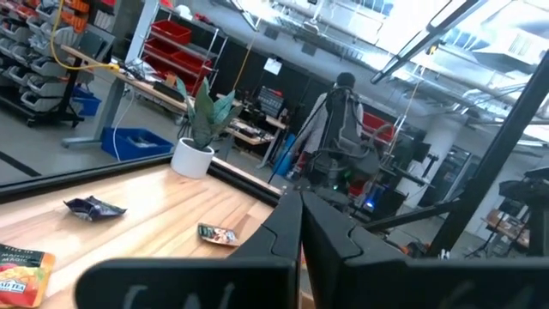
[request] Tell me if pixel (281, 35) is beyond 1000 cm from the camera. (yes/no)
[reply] no
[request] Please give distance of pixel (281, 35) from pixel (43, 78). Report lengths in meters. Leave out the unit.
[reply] 3.482
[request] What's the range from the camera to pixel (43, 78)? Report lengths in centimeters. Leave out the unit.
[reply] 243.3
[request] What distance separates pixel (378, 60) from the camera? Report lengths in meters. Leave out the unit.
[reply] 4.553
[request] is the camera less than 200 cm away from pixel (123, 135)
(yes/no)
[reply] no
